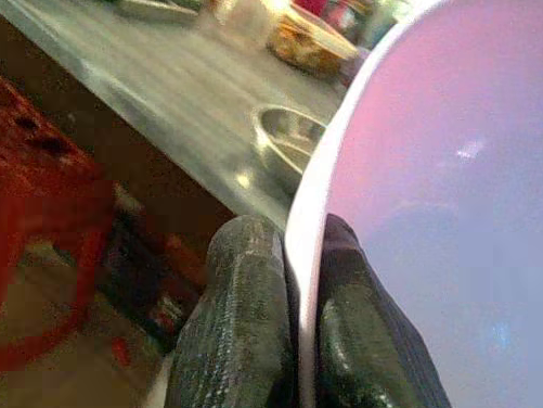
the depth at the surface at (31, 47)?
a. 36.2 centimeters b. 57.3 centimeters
a
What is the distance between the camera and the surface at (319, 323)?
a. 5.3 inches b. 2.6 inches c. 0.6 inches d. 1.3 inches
b
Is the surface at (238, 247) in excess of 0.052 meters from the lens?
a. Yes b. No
a
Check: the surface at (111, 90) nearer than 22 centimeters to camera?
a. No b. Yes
a
